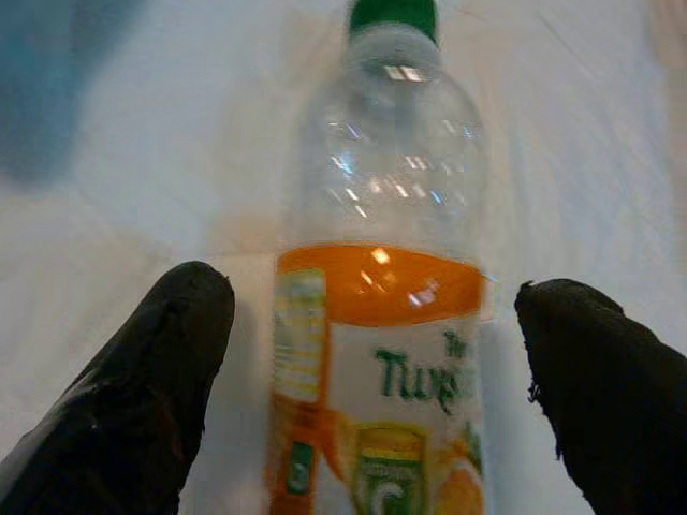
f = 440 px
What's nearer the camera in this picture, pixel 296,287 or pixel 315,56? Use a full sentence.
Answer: Comparing pixel 296,287 and pixel 315,56, the smaller distance from the camera belongs to pixel 296,287.
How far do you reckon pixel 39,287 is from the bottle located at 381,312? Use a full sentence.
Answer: The estimated distance from the bottle located at 381,312 to pixel 39,287 is 0.095 metres.
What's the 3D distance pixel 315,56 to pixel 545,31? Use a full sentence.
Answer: The estimated distance from pixel 545,31 to pixel 315,56 is 0.105 metres.
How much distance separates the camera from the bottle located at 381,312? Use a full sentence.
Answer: From the lens, the bottle located at 381,312 is about 0.090 metres away.
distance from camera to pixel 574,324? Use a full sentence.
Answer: The estimated depth of pixel 574,324 from the camera is 0.079 metres.
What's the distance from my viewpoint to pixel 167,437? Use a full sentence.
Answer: The distance between the camera and pixel 167,437 comes out to 0.066 metres.
